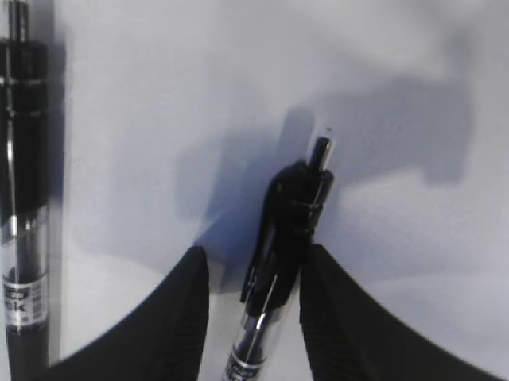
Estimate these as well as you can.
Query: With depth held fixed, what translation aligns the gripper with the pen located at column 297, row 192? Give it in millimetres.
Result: right 12 and up 26
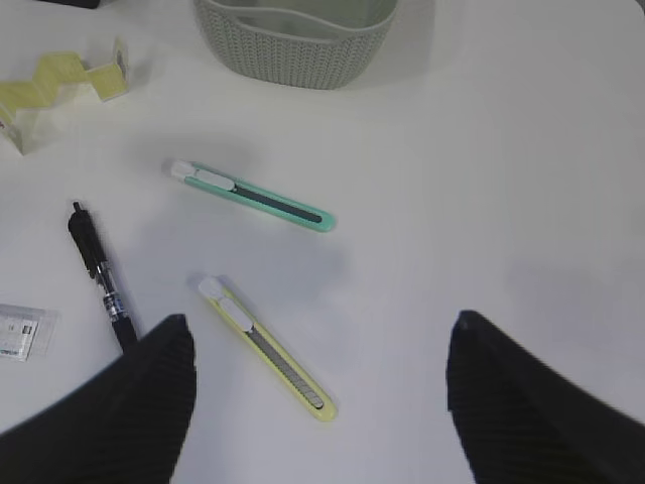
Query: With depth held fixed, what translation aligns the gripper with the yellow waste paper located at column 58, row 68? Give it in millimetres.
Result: left 191 and up 24
